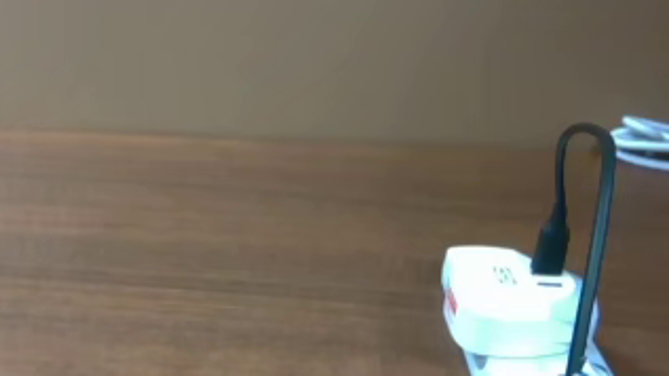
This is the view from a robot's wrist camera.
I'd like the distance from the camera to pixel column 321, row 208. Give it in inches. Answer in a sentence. From the look of it, pixel column 321, row 208 is 21.0 inches from the camera.
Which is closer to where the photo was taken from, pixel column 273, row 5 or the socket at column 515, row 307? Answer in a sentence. Between pixel column 273, row 5 and the socket at column 515, row 307, the one more in the foreground is the socket at column 515, row 307.
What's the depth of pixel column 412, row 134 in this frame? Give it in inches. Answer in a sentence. Measured from the camera, pixel column 412, row 134 is 26.0 inches away.
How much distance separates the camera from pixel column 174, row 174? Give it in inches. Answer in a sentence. Pixel column 174, row 174 has a depth from the camera of 22.2 inches.
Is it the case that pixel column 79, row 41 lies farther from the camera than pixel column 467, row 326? yes
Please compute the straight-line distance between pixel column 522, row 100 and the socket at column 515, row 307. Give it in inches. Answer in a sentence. Going straight from pixel column 522, row 100 to the socket at column 515, row 307 covers 13.4 inches.
